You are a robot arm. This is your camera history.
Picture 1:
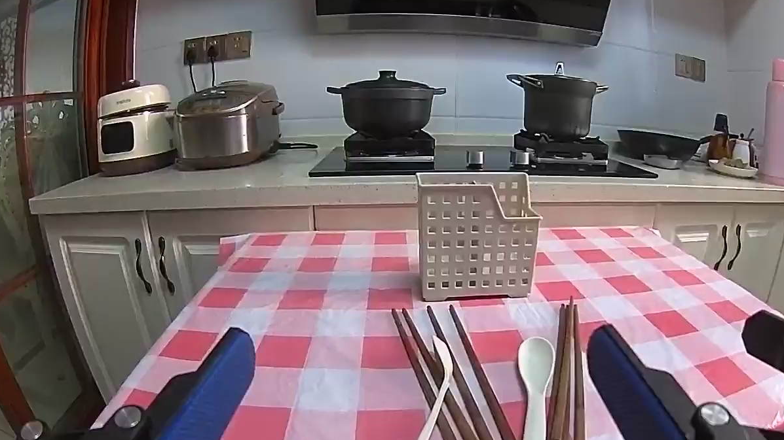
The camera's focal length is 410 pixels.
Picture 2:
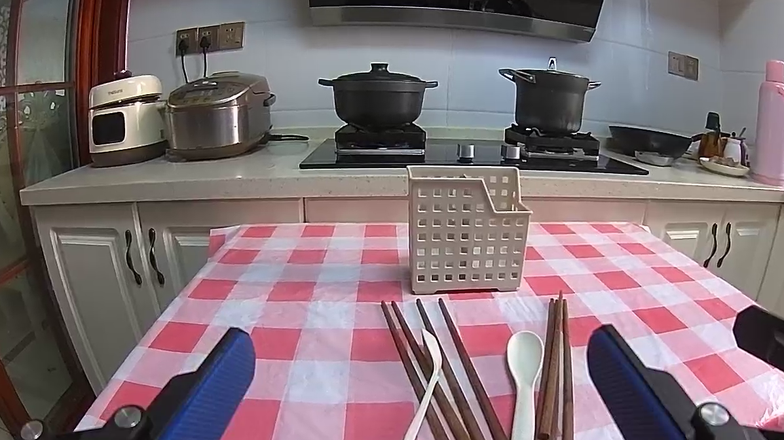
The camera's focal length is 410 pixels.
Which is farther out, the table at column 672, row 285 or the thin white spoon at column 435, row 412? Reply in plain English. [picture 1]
The table, I'd say.

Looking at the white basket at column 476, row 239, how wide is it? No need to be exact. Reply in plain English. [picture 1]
Best guess: 146 mm.

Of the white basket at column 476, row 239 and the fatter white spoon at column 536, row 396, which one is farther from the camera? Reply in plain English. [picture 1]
the white basket

